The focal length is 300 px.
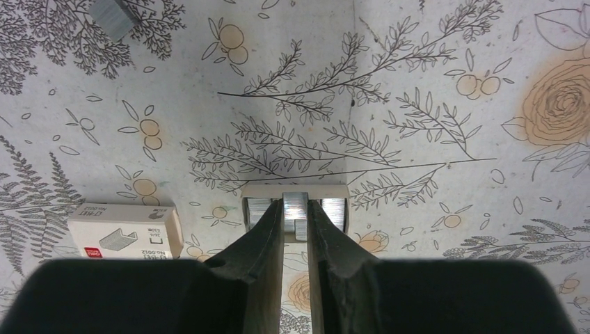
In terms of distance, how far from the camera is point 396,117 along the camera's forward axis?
0.142 m

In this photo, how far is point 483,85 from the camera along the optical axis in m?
0.133

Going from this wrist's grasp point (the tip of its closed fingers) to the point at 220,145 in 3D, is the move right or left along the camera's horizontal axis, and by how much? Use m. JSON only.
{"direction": "left", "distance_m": 0.038}

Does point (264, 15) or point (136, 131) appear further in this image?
point (136, 131)

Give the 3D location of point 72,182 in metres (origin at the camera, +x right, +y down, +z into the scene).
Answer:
(-0.126, 0.007, 0.166)

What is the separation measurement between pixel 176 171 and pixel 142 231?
3.7cm

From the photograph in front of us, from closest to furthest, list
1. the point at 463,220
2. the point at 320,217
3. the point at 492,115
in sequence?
the point at 320,217 → the point at 492,115 → the point at 463,220

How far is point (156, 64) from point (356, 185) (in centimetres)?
11.3

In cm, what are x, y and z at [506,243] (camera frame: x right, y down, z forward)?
(12.4, 4.4, 17.7)

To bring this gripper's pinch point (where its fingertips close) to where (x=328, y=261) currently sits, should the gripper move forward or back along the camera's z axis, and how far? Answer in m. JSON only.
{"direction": "back", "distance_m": 0.075}

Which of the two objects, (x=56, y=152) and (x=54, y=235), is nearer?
(x=56, y=152)

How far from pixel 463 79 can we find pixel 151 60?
13.8 centimetres

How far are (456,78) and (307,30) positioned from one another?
0.225 feet

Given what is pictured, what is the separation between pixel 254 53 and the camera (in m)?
0.130

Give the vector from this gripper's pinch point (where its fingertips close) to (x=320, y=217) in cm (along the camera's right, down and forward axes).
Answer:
(1.0, 0.0, -3.2)

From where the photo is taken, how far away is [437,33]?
0.405 feet

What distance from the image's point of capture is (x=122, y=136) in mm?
151

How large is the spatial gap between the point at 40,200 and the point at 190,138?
10.4 centimetres

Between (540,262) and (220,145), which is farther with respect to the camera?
(540,262)

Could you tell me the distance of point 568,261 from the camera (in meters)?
0.182

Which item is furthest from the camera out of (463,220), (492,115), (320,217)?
(463,220)

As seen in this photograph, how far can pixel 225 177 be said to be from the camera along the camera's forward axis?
16.1cm

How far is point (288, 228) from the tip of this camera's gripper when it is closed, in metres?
0.022

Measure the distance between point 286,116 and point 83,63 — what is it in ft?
0.311

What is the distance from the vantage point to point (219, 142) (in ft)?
0.495

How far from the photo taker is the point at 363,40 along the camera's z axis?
0.126 meters

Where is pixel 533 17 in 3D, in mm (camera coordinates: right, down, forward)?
(95, -62, 120)
